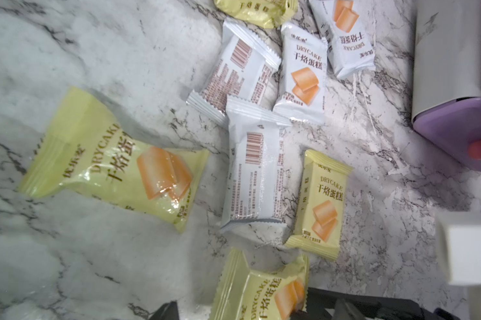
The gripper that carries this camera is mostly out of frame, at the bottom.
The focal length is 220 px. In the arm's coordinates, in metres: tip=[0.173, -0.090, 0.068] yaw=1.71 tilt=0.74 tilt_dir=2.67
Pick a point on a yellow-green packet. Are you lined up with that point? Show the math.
Yellow-green packet: pixel (258, 297)
Where the gripper would land if lowered vertically: (211, 278)
Offset right in the picture ~ 0.017 m
Offset up in the picture ~ -0.004 m
Picture right, in the arm's axes = (cos(yaw), sin(yaw)) = (cos(1.71), sin(1.71)) = (-0.139, 0.990)
Picture up, in the arm's axes = (-sin(yaw), cos(yaw)) = (-0.990, -0.139)
Move = offset right * picture right + offset up * picture up = 0.017 * (-0.139, 0.990) + (-0.004) * (-0.990, -0.139) = (0.002, 0.017) m
Target = tip + move = (0.173, -0.090) + (0.002, 0.017) = (0.175, -0.073) m
Length of the move = sqrt(0.002**2 + 0.017**2) = 0.017 m
Lined up (within 0.02 m)? 0.017 < 0.02, so yes
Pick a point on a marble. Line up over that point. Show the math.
Marble: pixel (57, 271)
Where the gripper would land if lowered vertically: (211, 278)
Offset right in the picture ~ -0.084 m
Offset up in the picture ~ 0.014 m
Picture right, in the arm's axes = (cos(yaw), sin(yaw)) = (cos(1.71), sin(1.71)) = (-0.139, 0.990)
Picture up, in the arm's axes = (-sin(yaw), cos(yaw)) = (-0.990, -0.139)
Move = offset right * picture right + offset up * picture up = -0.084 * (-0.139, 0.990) + 0.014 * (-0.990, -0.139) = (-0.002, -0.085) m
Target = tip + move = (0.173, -0.090) + (-0.002, -0.085) = (0.171, -0.175) m
Length of the move = sqrt((-0.002)**2 + (-0.085)**2) = 0.085 m
Already lined up (within 0.02 m)? 0.085 >= 0.02, so no
